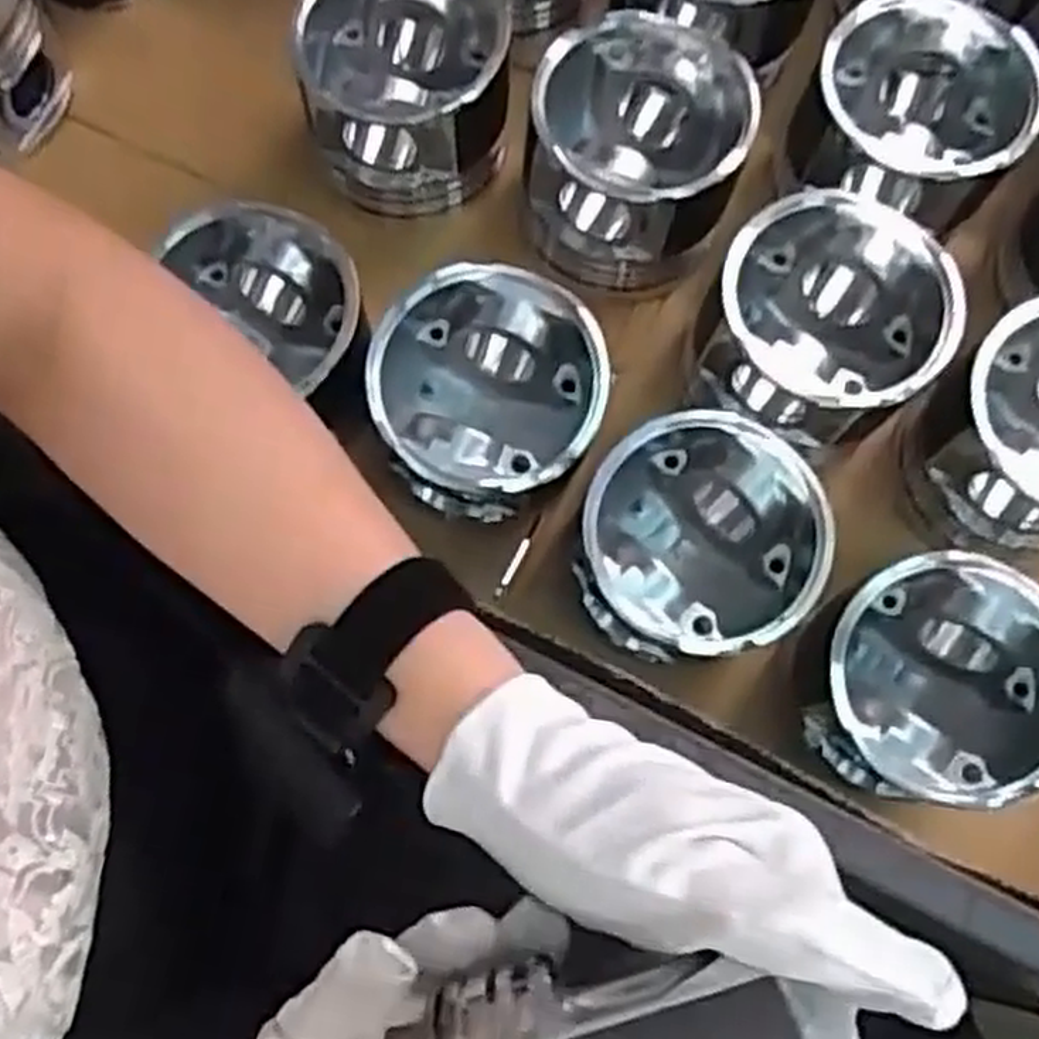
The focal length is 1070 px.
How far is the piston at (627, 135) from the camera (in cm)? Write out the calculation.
Edge pixels: (634, 11), (634, 292)
Actual span ≈ 15.2 cm
Apparent span = 292 − 11 = 281 px
Depth = focal length × actual span / apparent span = 1070 × 15.2 / 281 = 57.9 cm
